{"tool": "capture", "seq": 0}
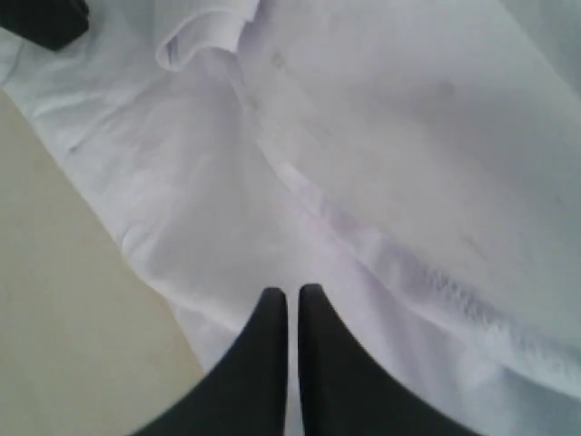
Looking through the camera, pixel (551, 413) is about 0.149 m away.
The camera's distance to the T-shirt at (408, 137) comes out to 0.172 m.
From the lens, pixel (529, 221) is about 0.158 m away.
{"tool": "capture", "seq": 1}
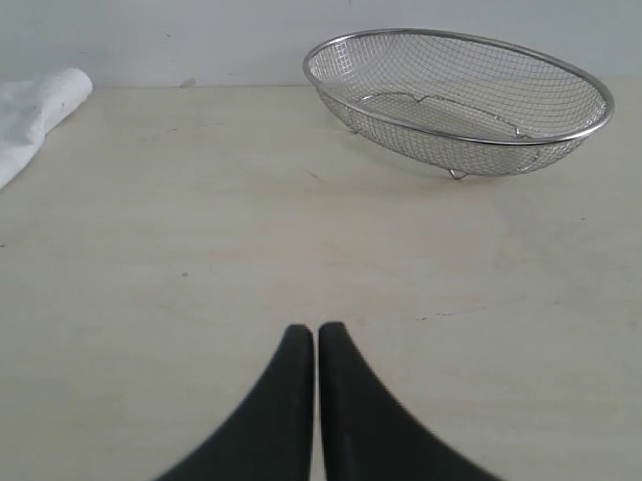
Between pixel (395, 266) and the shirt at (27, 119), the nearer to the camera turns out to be pixel (395, 266).
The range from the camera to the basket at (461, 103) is 0.613 m.
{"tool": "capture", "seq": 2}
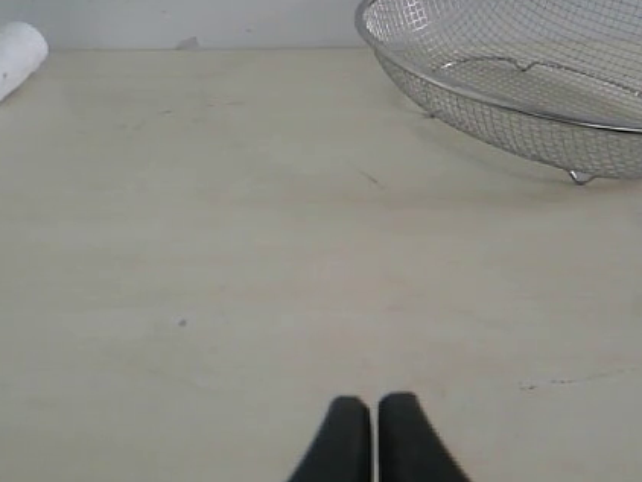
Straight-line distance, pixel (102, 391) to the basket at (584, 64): 0.465 m.
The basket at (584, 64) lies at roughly 0.616 m from the camera.
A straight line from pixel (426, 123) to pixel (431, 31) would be 0.122 m long.
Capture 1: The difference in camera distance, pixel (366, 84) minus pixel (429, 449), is 0.575 m.
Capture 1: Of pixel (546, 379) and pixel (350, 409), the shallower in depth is pixel (350, 409).
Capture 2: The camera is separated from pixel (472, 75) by 0.614 m.
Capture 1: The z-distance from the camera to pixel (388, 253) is 0.403 m.
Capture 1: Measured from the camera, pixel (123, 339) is 0.342 m away.
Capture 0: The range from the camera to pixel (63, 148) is 0.212 m.
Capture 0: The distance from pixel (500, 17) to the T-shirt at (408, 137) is 0.057 m.
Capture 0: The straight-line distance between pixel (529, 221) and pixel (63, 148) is 0.200 m.
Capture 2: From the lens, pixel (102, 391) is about 0.361 m away.
